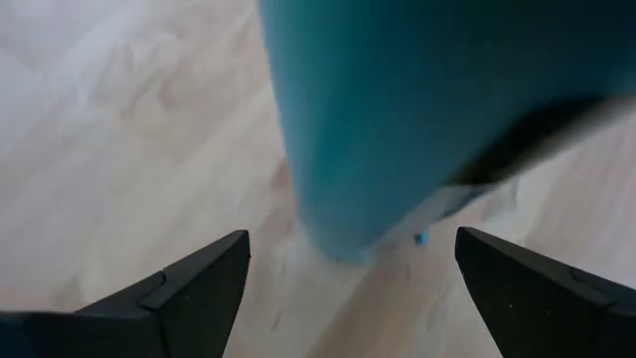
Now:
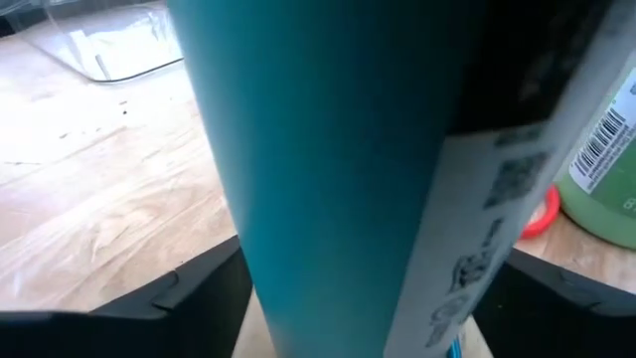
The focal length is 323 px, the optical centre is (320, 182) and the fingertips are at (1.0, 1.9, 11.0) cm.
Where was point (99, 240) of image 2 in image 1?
[136, 55]
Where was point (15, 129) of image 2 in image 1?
out of view
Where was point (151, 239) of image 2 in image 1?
[183, 56]
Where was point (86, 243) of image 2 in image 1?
[125, 58]
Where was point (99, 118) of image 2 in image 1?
out of view
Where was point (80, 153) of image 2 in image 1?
out of view
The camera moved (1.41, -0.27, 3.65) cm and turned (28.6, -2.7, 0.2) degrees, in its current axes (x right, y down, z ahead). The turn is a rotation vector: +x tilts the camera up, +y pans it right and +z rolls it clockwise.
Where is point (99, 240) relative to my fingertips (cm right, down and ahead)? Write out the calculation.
Same point in image 1: (136, 55)
Lens distortion: small
Without the rotation = (136, 55) rotated by (-28.6, 2.7, -0.2) degrees = (166, 224)
Shift in x = 166 - 99 = 67 px
Pixels from centre = 166 - 320 = -154 px
Depth = (focal length * move right - pixels from centre * move ahead) / shift = (323 * 1.41 - (-154) * 3.65) / 67 = (455.43 - (-562.1)) / 67 = 1017.53 / 67 = 15.2 cm
Right of the camera = (x - centre x) * depth / focal length = (99 - 320) * 15.2 / 323 = -10.4 cm
Down from the camera = (y - centre y) * depth / focal length = (240 - 182) * 15.2 / 323 = 2.7 cm
From the fingertips = (right, down, depth) - fingertips = (-10.4, 2.7, 15.2) - (1.0, 1.9, 11.0) = (-11.4, 0.8, 4.2) cm
If I closed now, would that point be between the fingertips? no
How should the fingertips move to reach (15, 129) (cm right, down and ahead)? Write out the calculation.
Same point in image 1: out of view, so can't triangulate
Depth ~ 22.6 cm
Right of the camera ~ -21.6 cm
Down from the camera ~ -3.7 cm
From the fingertips = (right, down, depth) - fingertips = (-21.6, -3.7, 22.6) - (1.0, 1.9, 11.0) = (-22.6, -5.6, 11.6) cm
If I closed now, would that point be between the fingertips? no
